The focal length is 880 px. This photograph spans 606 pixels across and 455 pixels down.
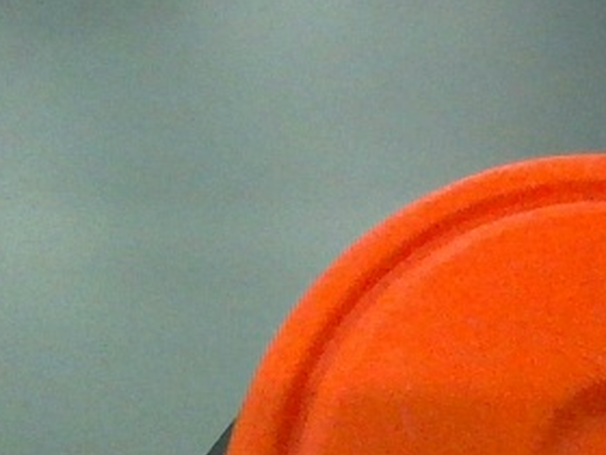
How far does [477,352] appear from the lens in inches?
2.86

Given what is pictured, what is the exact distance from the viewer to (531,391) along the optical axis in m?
0.072

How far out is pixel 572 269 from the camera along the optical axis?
0.069 metres

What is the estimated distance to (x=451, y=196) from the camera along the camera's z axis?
2.86 inches

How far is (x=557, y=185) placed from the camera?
0.070 metres

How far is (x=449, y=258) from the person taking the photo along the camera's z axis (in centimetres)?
7.2

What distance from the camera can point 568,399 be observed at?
0.072m

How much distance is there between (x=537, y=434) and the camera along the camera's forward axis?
0.237 feet
